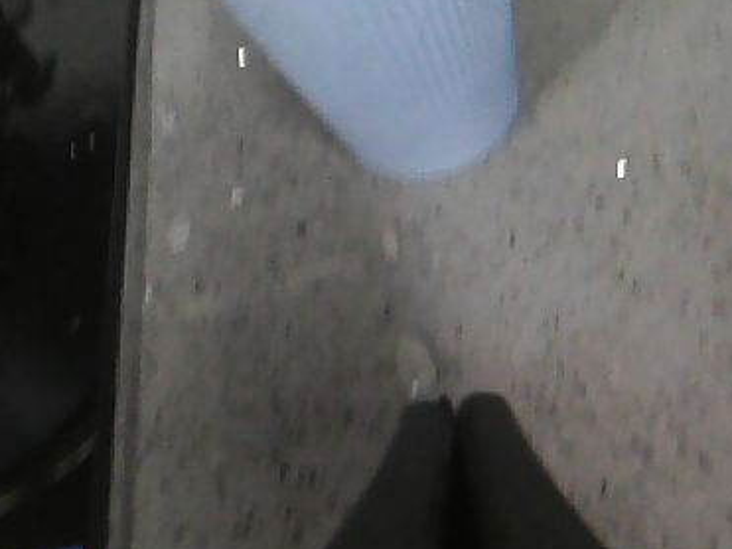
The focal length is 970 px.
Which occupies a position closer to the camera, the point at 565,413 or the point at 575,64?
the point at 565,413

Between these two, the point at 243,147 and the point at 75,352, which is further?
the point at 243,147

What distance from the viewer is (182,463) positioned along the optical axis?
0.266 metres

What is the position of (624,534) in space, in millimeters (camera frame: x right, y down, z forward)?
(58, 58, 221)

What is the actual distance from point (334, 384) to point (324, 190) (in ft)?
0.215

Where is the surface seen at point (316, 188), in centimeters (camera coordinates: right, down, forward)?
(-1.5, -2.6, 30.0)

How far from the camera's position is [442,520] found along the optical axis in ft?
0.301

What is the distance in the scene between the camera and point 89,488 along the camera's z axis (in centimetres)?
26.7

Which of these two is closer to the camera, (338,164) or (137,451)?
(137,451)

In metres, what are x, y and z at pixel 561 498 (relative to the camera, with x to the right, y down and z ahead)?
(0.018, 0.021, 0.090)

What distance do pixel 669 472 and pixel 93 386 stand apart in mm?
159

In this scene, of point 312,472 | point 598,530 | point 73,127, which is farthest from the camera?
point 73,127

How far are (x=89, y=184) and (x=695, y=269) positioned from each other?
0.637 ft

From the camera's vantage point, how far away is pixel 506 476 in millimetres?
96

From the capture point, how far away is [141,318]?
0.295 m

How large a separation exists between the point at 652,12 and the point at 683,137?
50 mm

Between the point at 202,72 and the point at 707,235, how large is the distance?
0.185 metres

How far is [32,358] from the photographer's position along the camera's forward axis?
11.60 inches

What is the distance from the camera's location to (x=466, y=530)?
94 mm

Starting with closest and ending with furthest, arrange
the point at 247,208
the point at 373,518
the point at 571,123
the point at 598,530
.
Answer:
the point at 373,518 → the point at 598,530 → the point at 571,123 → the point at 247,208

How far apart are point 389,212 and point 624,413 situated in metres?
0.093

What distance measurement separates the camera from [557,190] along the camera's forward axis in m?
0.271

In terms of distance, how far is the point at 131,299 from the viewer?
0.983 feet
